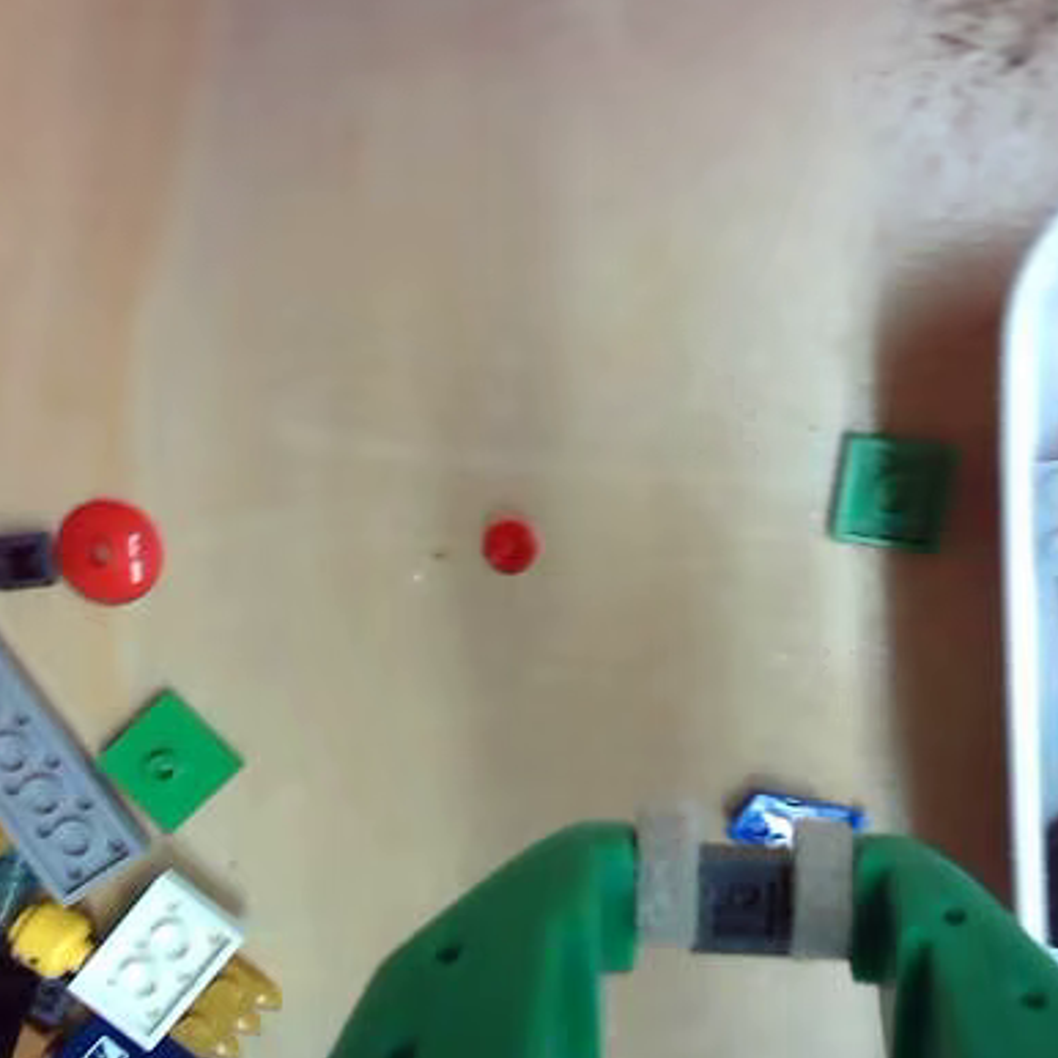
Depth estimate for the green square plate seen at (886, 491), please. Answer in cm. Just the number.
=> 15
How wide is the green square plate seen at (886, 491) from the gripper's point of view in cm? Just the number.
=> 2
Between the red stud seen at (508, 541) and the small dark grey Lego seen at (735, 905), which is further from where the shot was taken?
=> red stud
